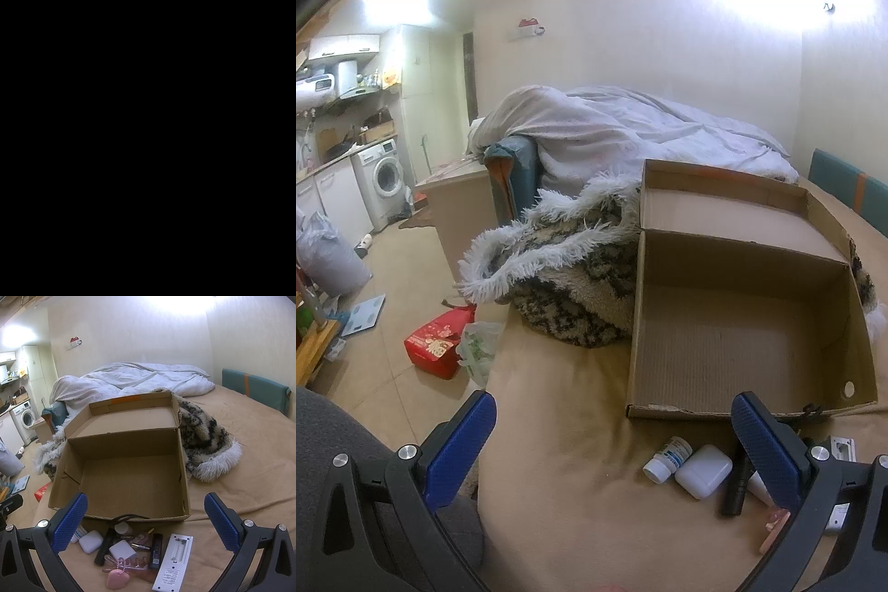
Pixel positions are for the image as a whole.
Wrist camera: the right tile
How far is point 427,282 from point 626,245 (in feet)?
4.356

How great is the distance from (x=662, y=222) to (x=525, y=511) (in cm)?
33.0

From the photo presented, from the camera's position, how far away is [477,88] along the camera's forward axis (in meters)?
1.287

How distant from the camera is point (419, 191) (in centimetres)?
76.6

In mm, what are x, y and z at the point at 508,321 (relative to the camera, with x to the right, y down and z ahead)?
(-124, 38, 401)

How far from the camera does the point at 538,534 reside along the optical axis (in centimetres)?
18.1

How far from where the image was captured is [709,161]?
35.54 inches

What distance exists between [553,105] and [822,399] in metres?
0.756

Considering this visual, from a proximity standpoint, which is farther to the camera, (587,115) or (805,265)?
(587,115)

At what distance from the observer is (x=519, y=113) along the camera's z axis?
0.565m

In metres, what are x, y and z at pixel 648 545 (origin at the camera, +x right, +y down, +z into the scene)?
(0.044, 0.218, 0.170)

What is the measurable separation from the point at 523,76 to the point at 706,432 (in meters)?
1.844

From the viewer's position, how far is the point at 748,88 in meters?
1.190

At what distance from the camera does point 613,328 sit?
0.349m

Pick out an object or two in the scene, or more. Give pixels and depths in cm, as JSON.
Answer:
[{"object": "furry patterned blanket", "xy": [567, 282], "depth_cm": 33.9}, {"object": "white pill bottle", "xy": [667, 458], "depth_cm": 21.9}, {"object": "white earbud case", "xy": [703, 470], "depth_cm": 21.0}, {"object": "red box", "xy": [433, 342], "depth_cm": 84.6}]

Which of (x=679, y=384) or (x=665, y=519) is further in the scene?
(x=679, y=384)

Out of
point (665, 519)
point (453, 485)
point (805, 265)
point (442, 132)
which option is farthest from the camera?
point (442, 132)

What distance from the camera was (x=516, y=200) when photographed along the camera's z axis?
539 millimetres
